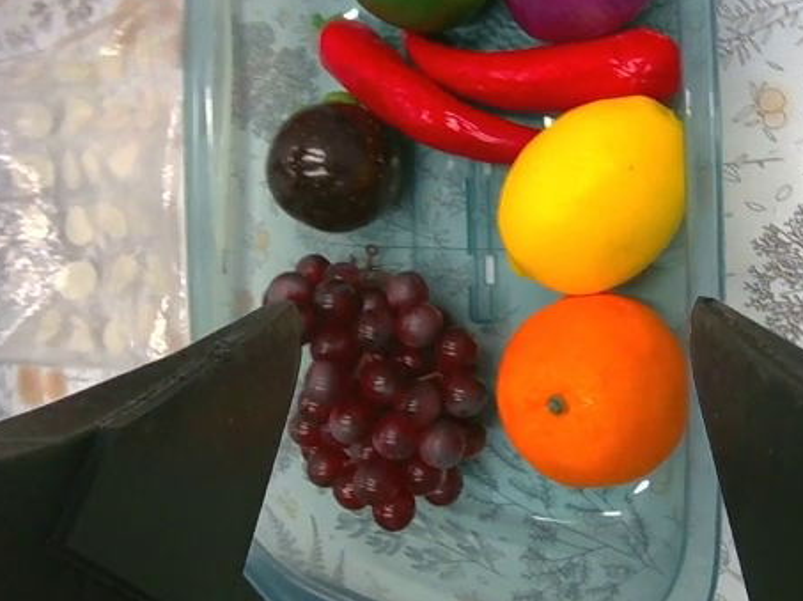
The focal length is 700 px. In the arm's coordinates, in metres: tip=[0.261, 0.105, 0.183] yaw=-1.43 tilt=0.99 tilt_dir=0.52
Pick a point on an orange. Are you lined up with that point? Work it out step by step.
Orange: pixel (592, 380)
Where the gripper would land if lowered vertically: (693, 280)
Offset right in the image: about -0.019 m
Offset up in the image: about -0.033 m
Image right, in the arm's axes = (cos(yaw), sin(yaw)) = (cos(-1.43), sin(-1.43)) = (0.140, -0.990)
Image up, in the arm's axes = (-sin(yaw), cos(yaw)) = (0.990, 0.140)
Move = offset right * image right + offset up * image up = -0.019 * (0.140, -0.990) + (-0.033) * (0.990, 0.140) = (-0.035, 0.014) m
Goal = tip + move = (0.261, 0.105) + (-0.035, 0.014) = (0.226, 0.119) m
Length of the move = sqrt((-0.035)^2 + 0.014^2) = 0.038 m
Lined up (within 0.02 m)? 0.038 >= 0.02, so no
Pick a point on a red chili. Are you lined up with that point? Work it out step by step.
Red chili: pixel (360, 59)
Where the gripper would land if lowered vertically: (693, 280)
Offset right in the image: about -0.146 m
Offset up in the image: about 0.103 m
Image right, in the arm's axes = (cos(yaw), sin(yaw)) = (cos(-1.43), sin(-1.43)) = (0.140, -0.990)
Image up, in the arm's axes = (-sin(yaw), cos(yaw)) = (0.990, 0.140)
Move = offset right * image right + offset up * image up = -0.146 * (0.140, -0.990) + 0.103 * (0.990, 0.140) = (0.082, 0.159) m
Goal = tip + move = (0.261, 0.105) + (0.082, 0.159) = (0.343, 0.264) m
Length of the move = sqrt(0.082^2 + 0.159^2) = 0.179 m
Lined up (within 0.02 m)? 0.179 >= 0.02, so no
